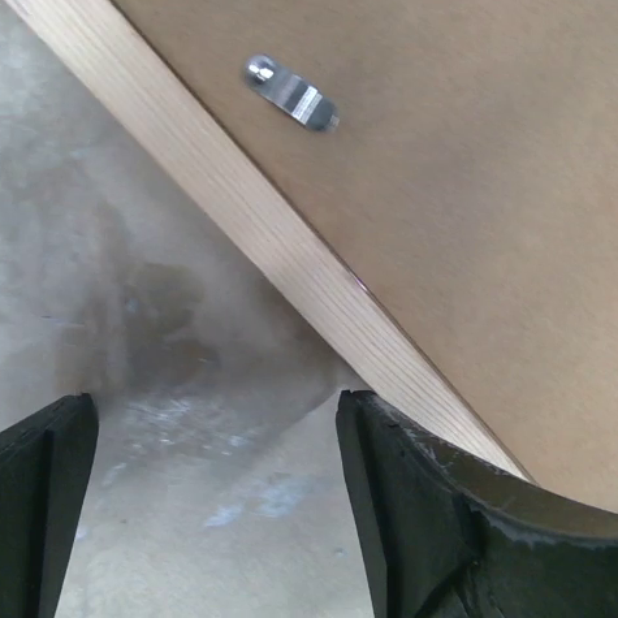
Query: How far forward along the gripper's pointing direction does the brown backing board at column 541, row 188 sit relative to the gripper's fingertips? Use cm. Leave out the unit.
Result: 3.9
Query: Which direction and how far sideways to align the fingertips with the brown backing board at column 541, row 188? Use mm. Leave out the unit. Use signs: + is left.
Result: -84
